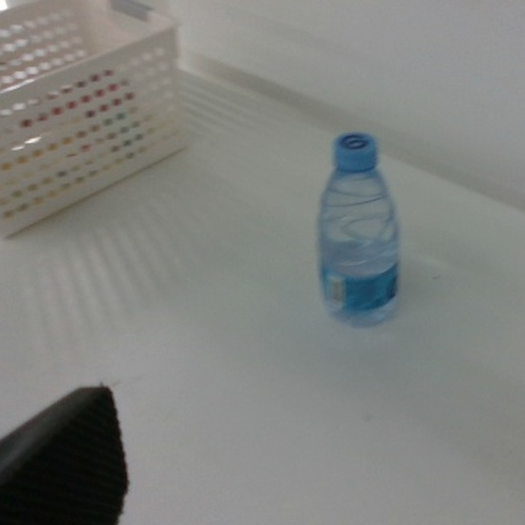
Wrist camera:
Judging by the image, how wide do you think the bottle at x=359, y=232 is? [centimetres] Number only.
6.3
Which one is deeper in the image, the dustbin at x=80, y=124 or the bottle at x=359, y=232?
dustbin
